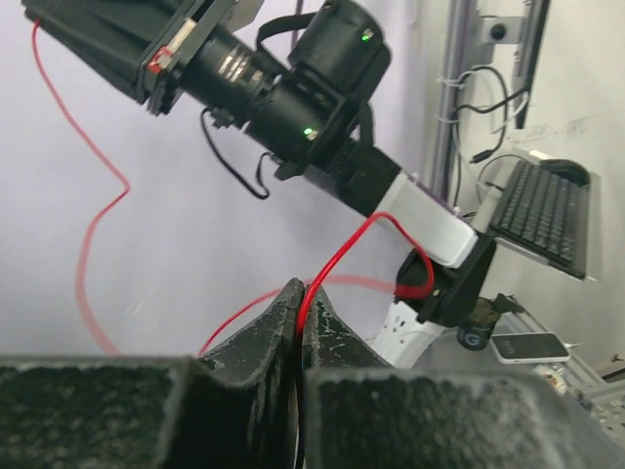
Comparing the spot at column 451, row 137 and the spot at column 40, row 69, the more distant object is the spot at column 451, row 137.
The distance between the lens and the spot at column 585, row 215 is seven hundred nine millimetres.
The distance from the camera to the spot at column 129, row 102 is five hundred ninety-seven millimetres.
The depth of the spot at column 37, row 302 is seven hundred millimetres.
